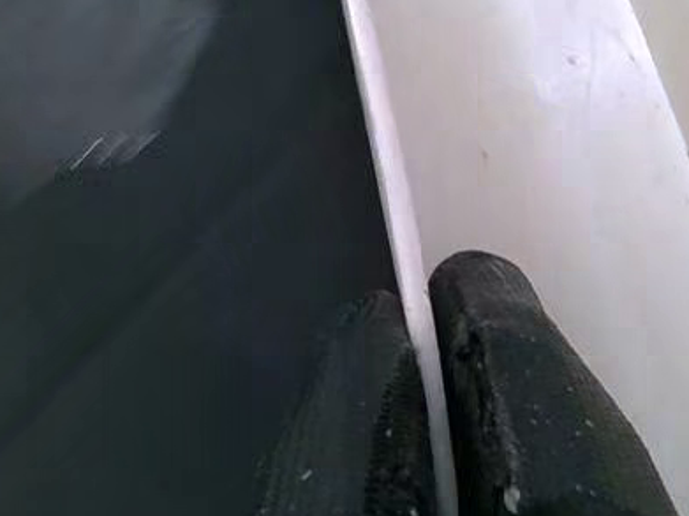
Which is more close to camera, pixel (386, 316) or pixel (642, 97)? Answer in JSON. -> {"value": "pixel (386, 316)"}
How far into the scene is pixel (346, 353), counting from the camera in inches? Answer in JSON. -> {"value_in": 2.9}
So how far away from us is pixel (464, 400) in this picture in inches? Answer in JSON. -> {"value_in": 2.8}
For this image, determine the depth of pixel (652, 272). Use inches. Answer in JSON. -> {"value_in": 5.9}
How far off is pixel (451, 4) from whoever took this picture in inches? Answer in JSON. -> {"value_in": 6.8}
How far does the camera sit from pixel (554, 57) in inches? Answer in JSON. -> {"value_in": 6.6}
